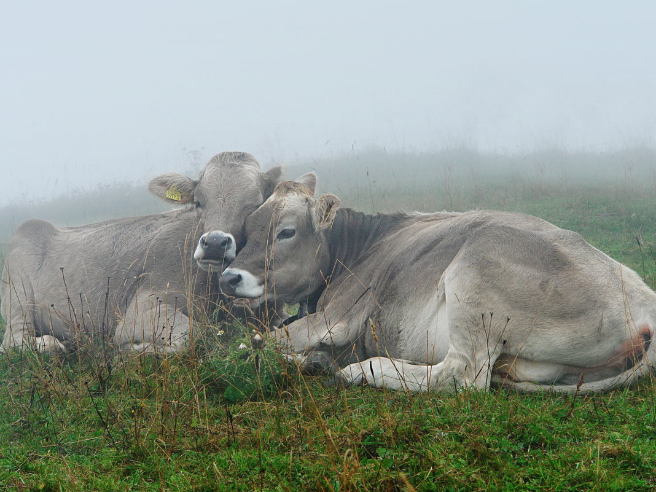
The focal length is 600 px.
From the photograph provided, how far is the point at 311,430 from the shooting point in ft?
11.2

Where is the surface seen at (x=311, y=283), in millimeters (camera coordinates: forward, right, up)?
(6417, -181, -402)

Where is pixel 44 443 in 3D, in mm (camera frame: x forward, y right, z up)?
(3710, -1751, -1218)

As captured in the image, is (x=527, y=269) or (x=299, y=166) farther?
(x=299, y=166)

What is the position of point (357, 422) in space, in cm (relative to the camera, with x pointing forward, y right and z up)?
(340, 17, -101)

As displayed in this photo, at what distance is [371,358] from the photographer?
5.00 m

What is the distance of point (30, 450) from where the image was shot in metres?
3.59

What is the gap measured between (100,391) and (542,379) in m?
3.29

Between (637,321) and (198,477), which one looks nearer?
(198,477)

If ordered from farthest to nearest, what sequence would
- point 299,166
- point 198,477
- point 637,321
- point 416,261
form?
point 299,166 → point 416,261 → point 637,321 → point 198,477

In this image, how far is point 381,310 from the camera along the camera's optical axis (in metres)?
5.46

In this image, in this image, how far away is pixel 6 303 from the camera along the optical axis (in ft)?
24.2

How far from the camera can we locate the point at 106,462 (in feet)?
10.7

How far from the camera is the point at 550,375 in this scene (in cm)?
445

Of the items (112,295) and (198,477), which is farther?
(112,295)

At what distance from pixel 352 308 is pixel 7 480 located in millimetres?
3153

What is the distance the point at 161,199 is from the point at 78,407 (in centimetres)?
422

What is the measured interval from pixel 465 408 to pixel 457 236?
6.72 ft

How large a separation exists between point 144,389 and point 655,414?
129 inches

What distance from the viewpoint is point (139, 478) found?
3093 mm

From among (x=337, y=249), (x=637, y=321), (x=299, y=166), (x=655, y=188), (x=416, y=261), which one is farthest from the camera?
(x=299, y=166)

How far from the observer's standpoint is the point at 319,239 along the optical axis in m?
6.49

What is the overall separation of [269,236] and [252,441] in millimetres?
3046
